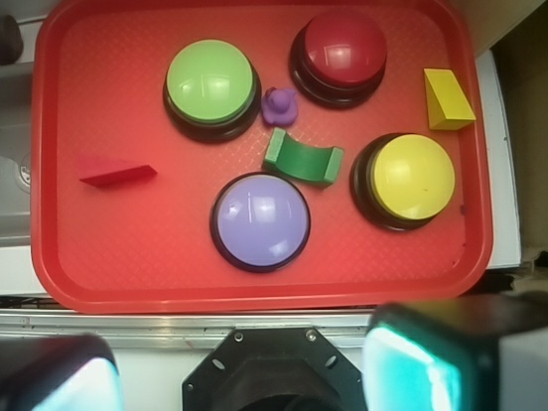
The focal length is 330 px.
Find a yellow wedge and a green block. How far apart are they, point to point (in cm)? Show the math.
Yellow wedge: at (446, 98), depth ~ 28.9 cm
Green block: at (304, 160), depth ~ 28.4 cm
Gap across the image ~ 14.7 cm
Depth gap = 28.9 - 28.4 = 0.5 cm
Straight-line distance = sqrt(gap across the image**2 + depth gap**2) = sqrt(14.7**2 + 0.5**2) = 14.7 cm
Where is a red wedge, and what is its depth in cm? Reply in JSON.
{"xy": [118, 175], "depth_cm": 27.6}
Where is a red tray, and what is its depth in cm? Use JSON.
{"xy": [144, 284], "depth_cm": 29.5}
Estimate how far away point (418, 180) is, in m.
0.268
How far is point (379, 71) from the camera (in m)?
0.285
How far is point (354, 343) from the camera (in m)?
0.292
